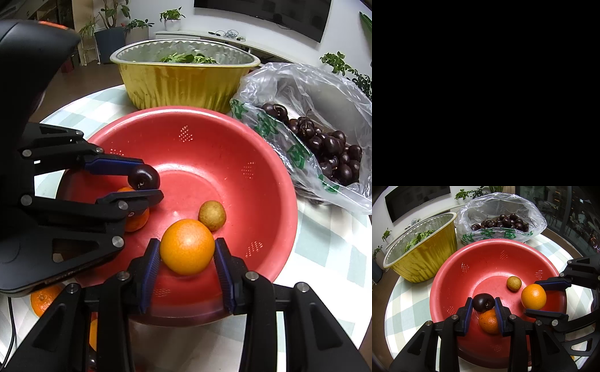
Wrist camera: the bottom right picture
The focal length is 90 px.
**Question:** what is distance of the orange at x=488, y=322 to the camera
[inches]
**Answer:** The orange at x=488, y=322 sits about 3.9 inches away.

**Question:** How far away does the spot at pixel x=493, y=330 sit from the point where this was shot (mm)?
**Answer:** The camera is 95 millimetres from the spot at pixel x=493, y=330.

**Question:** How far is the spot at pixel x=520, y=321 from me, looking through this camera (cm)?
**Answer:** Approximately 7.0 centimetres.

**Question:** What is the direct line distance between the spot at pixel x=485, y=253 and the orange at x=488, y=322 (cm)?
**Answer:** Roughly 12.0 centimetres in a straight line.

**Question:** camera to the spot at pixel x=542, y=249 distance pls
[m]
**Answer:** 0.230 metres.

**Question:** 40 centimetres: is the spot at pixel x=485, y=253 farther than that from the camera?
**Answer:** No.

